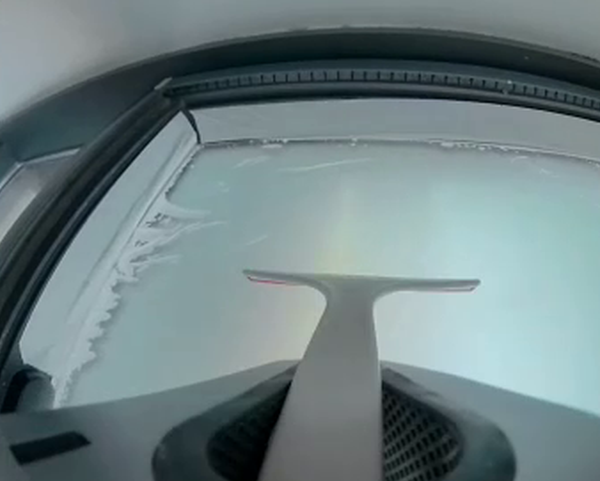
<question>Give the 3D distance separating the surface at column 178, row 52 and the surface at column 233, row 323. Tell me briefly.</question>
<answer>Estimated: 38.1 centimetres.</answer>
<question>Please tell me the depth of the surface at column 178, row 52 as seen from the camera. Tell me briefly.</question>
<answer>About 32.9 centimetres from the camera.</answer>
<question>Between the surface at column 233, row 107 and the surface at column 519, row 164, which is nearer the lens? Answer in a sentence.</question>
<answer>Pretty sure it's the surface at column 519, row 164.</answer>
<question>is the camera less than 40 centimetres away from the surface at column 515, row 240</question>
<answer>Yep.</answer>
<question>How much farther into the scene does the surface at column 497, row 157 lie than the surface at column 233, row 323? Tell me briefly.</question>
<answer>About 6.3 centimetres.</answer>
<question>What's the distance from my viewpoint to the surface at column 545, row 284? Tell me briefly.</question>
<answer>15.6 centimetres, roughly.</answer>
<question>Now find how far the surface at column 497, row 157 is from the surface at column 519, row 164. Tell me briefly.</question>
<answer>Best guess: 2.7 centimetres.</answer>
